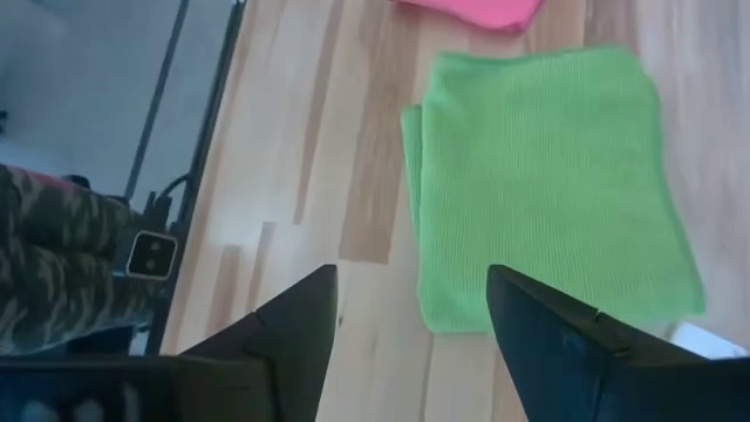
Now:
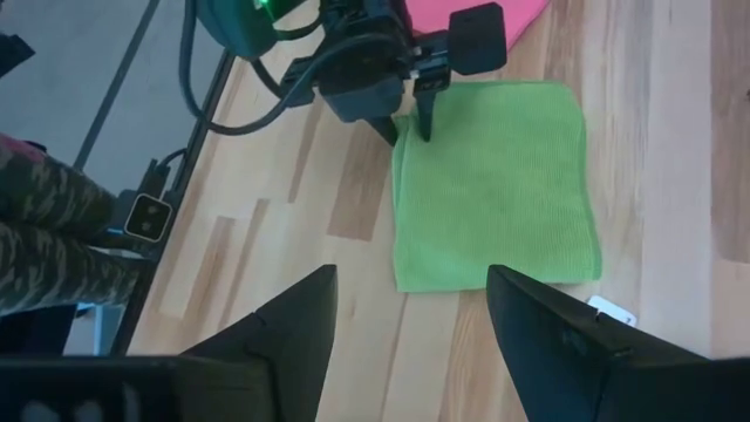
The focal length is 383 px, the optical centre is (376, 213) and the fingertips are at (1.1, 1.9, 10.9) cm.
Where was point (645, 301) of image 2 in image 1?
out of view
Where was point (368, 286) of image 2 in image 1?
[389, 320]
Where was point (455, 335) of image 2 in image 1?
[495, 390]
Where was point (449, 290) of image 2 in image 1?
[487, 327]
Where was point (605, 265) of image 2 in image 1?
[705, 290]
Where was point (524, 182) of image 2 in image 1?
[579, 183]
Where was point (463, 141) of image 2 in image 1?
[494, 136]
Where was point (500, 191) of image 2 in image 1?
[549, 198]
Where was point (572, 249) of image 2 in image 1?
[655, 271]
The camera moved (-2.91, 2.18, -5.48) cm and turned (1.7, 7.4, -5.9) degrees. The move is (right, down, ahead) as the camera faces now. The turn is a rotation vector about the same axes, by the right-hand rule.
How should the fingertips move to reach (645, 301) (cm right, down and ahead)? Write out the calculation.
Same point in image 1: out of view, so can't triangulate
Estimated depth ≈ 28.3 cm
Right of the camera ≈ 20.1 cm
Down from the camera ≈ 6.6 cm
Offset = (right, down, depth) - fingertips = (20.1, 6.6, 28.3) - (1.1, 1.9, 10.9) = (19.0, 4.7, 17.4) cm
If I closed now, would that point be between the fingertips? no
